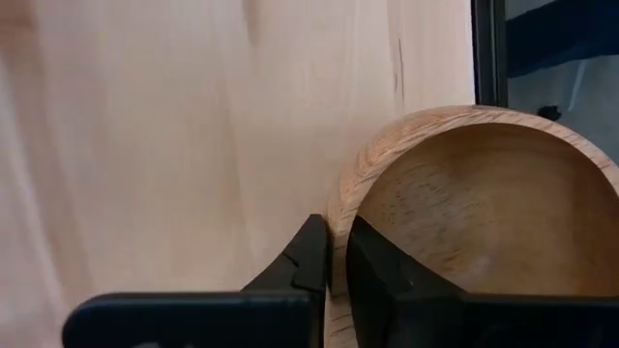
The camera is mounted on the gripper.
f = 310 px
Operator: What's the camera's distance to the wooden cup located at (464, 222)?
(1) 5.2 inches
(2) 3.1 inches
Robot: 1
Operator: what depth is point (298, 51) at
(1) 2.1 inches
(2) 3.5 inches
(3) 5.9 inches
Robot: 3
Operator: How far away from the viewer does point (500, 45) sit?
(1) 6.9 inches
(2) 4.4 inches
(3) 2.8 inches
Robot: 1
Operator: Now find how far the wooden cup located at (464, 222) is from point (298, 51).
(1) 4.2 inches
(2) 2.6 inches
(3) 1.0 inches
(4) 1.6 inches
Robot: 1
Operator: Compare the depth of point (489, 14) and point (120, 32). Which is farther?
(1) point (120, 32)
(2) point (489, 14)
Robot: 2
